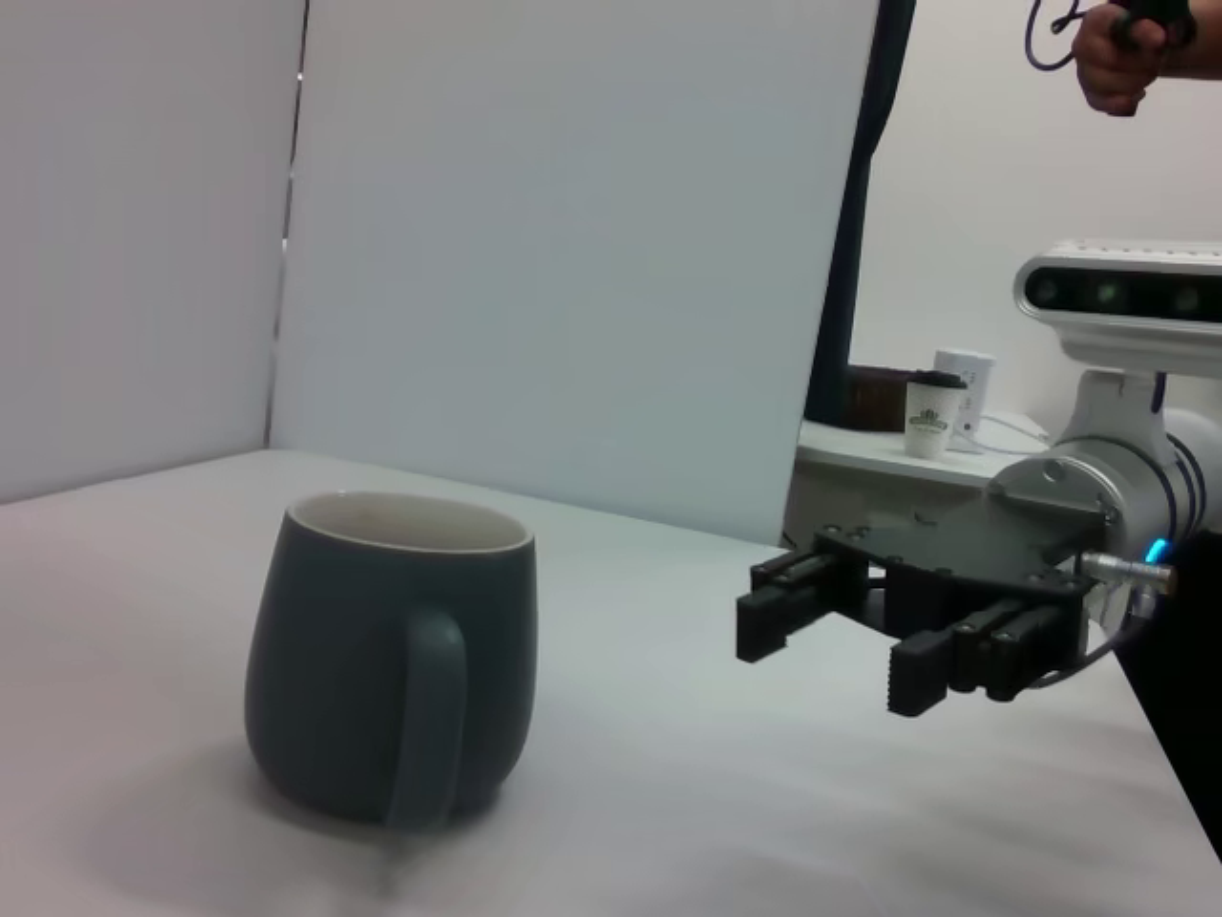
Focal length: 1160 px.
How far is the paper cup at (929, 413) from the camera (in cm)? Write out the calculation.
Real size ≈ 7.9 cm
Opposite edges: (906, 406), (953, 421)
Size in pixels = sqrt((953 - 906)^2 + (421 - 406)^2) = 49 px
Depth = focal length * real size / size in pixels = 1160 * 7.9 / 49 = 187.0 cm
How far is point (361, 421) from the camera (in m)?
0.957
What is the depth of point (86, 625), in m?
0.532
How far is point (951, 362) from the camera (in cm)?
197.0
